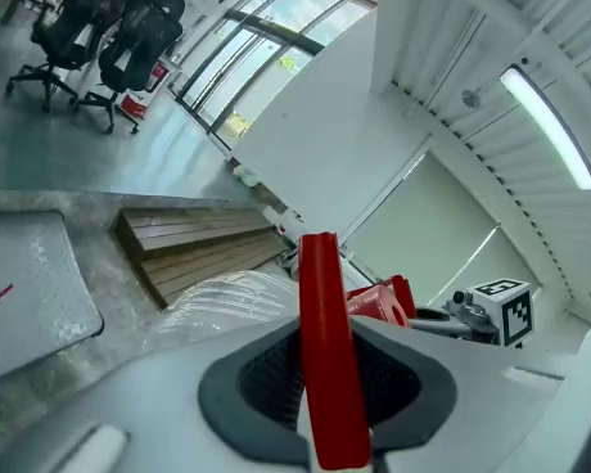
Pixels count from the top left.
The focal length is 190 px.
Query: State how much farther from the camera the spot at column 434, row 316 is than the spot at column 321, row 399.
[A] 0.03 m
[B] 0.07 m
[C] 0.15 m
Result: C
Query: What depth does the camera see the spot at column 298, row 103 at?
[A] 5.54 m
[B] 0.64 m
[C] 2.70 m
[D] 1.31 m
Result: C
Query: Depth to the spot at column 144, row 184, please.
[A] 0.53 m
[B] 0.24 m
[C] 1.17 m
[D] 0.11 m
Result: C
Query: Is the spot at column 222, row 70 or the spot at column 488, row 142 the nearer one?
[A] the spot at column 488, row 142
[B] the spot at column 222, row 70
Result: A
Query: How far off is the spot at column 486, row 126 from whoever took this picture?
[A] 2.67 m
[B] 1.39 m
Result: B
